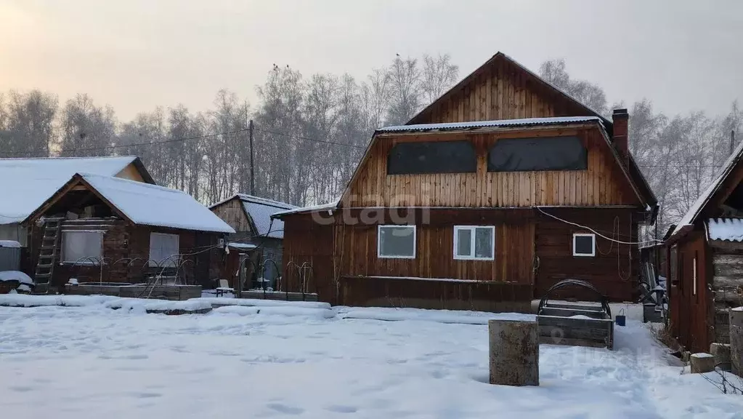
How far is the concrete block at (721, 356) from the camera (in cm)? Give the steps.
Endpoints: (726, 343), (726, 370)
Physical span ≈ 37.2 cm
Span in pixels = 370 − 343 = 27 px
Focal length ≈ 590 px
Depth = focal length × physical span / span in pixels = 590 × 37.2 / 27 = 812.9 cm
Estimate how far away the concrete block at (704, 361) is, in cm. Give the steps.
Endpoints: (689, 362), (715, 362)
Physical span ≈ 35.7 cm
Span in pixels = 715 − 689 = 26 px
Depth = focal length × physical span / span in pixels = 590 × 35.7 / 26 = 810.1 cm
